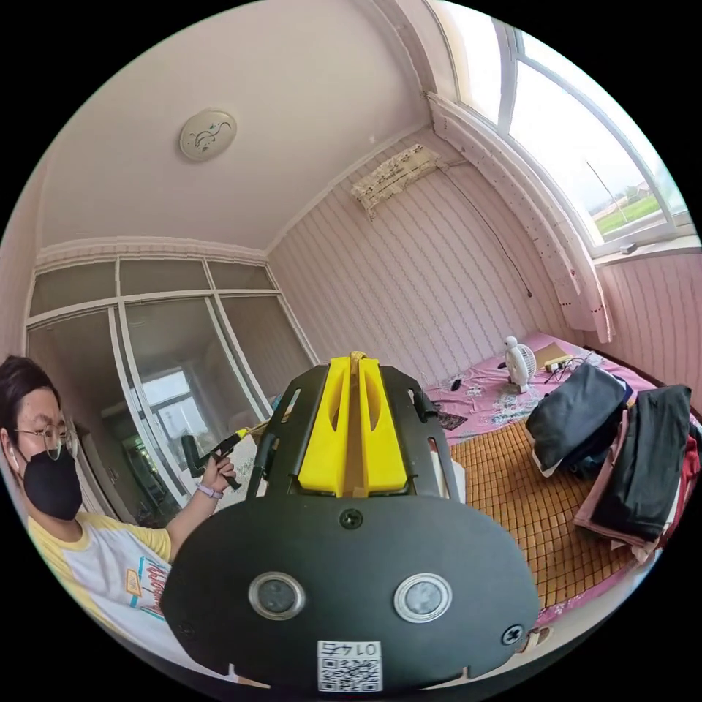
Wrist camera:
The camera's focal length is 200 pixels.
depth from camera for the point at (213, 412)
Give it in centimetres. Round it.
149 centimetres.
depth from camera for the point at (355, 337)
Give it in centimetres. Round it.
236 centimetres.
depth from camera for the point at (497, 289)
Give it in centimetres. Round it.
157 centimetres.
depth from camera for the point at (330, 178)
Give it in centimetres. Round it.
189 centimetres.
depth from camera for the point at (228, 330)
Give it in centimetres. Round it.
182 centimetres.
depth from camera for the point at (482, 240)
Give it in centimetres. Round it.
151 centimetres.
